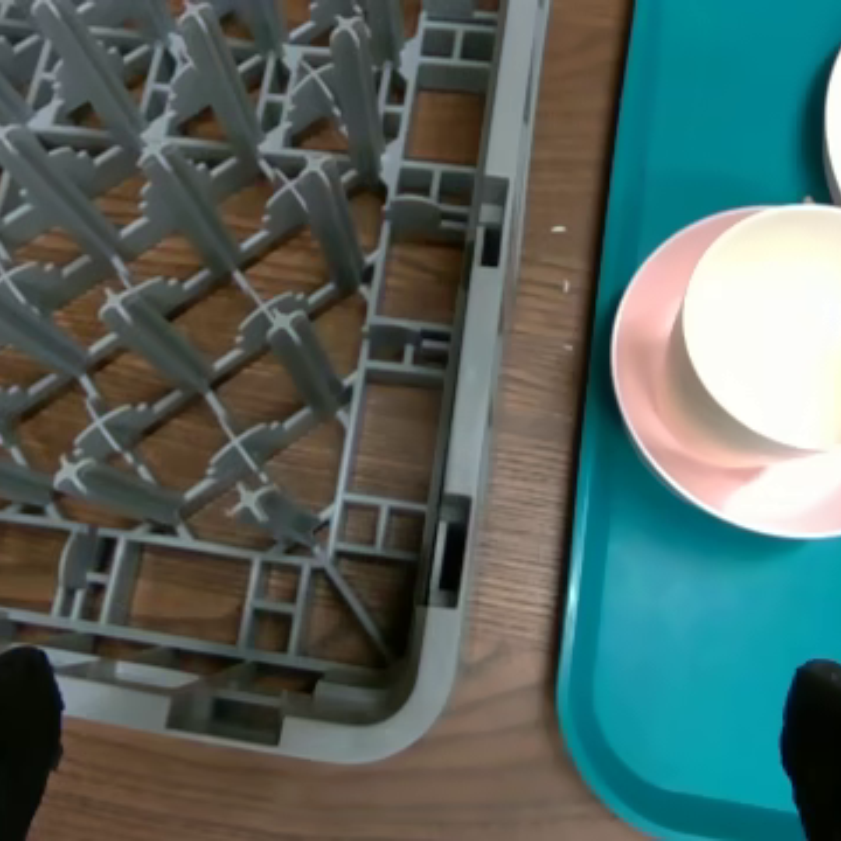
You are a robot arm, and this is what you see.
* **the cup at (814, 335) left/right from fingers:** 4.6 in right
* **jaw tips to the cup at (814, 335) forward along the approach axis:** 5.7 in
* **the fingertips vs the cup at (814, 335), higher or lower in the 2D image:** lower
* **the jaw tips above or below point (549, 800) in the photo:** above
